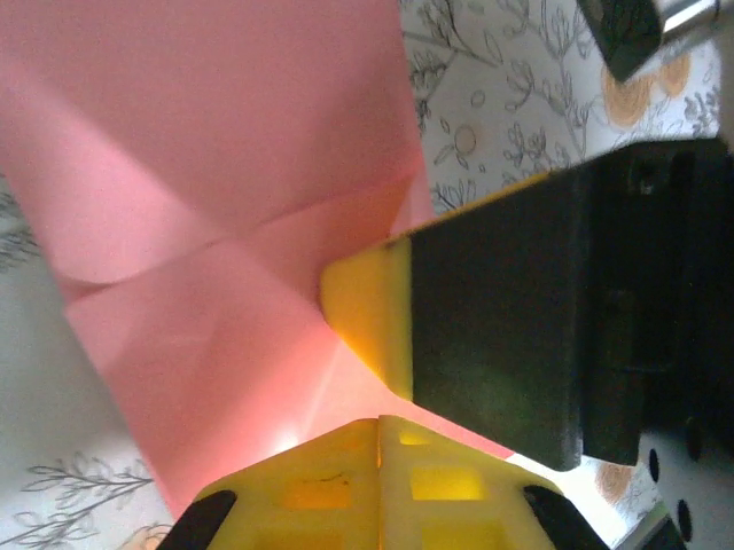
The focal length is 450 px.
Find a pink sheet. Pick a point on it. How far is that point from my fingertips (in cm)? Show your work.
Where the fingertips would meet: at (379, 439), depth: about 9.4 cm
Pink sheet: at (200, 151), depth: about 10.0 cm
Ahead = object depth - fingertip depth = 10.0 - 9.4 = 0.6 cm
Right of the fingertips: about -4.0 cm
Down from the fingertips: about -6.2 cm
Total distance = sqrt(ahead^2 + right^2 + down^2) = sqrt(0.6^2 + (-4.0)^2 + (-6.2)^2) = 7.4 cm
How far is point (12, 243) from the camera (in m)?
0.08
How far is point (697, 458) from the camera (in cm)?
7.2
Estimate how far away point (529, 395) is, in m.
0.09
